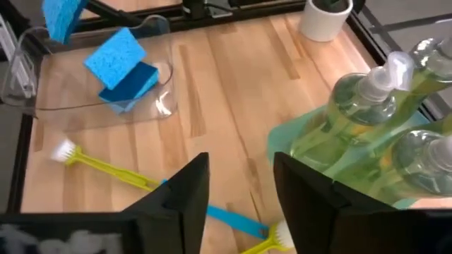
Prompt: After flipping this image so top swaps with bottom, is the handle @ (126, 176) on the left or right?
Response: Left

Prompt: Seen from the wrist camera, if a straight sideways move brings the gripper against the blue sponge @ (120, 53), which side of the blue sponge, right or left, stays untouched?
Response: Left

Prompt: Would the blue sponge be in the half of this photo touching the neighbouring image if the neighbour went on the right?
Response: No

